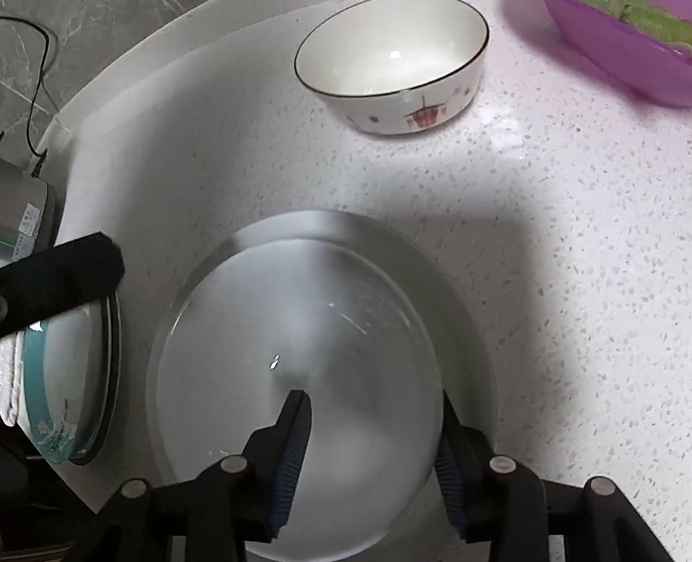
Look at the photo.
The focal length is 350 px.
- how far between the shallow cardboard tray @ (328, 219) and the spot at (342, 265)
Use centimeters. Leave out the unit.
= not visible
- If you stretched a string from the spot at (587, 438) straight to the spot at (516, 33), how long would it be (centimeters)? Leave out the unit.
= 28.6
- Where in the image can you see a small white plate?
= (296, 337)
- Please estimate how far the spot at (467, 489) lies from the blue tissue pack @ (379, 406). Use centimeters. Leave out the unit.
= not in this picture
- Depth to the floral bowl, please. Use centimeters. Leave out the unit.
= 22.7
